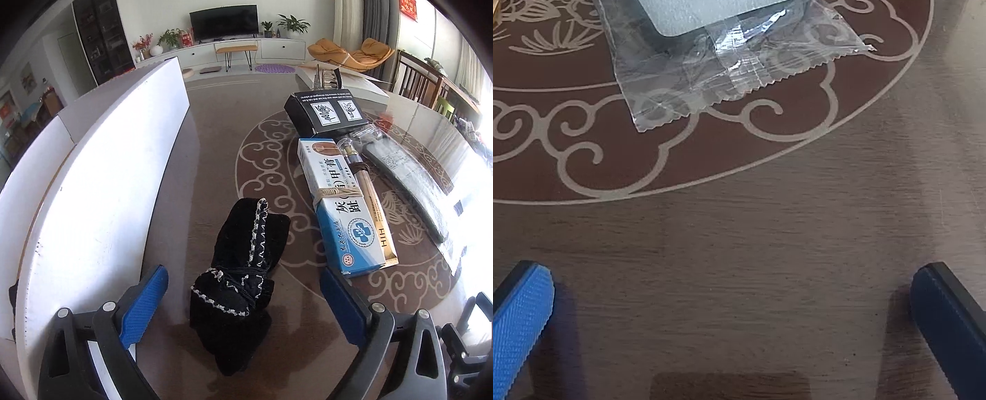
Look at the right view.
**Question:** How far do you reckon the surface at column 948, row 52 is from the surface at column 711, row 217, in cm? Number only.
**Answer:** 13.1

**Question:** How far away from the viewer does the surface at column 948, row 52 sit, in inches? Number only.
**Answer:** 6.6

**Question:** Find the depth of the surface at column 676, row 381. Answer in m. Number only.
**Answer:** 0.106

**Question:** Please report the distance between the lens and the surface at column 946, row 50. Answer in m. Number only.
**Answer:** 0.168

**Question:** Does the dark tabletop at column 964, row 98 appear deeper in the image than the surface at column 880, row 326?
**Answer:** Yes

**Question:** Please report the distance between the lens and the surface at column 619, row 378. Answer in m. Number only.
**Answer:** 0.106

